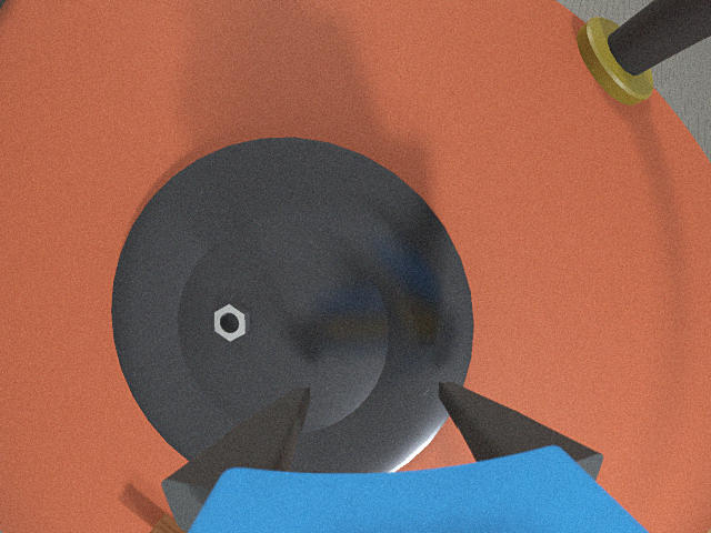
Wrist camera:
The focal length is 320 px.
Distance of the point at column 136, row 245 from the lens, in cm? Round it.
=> 17 cm.
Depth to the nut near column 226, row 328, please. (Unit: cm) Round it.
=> 18 cm.
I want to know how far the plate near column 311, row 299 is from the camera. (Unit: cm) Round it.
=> 19 cm.
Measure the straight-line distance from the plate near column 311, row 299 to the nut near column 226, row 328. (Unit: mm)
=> 55 mm.
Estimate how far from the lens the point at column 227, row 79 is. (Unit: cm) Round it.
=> 18 cm.
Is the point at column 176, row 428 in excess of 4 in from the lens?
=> Yes.
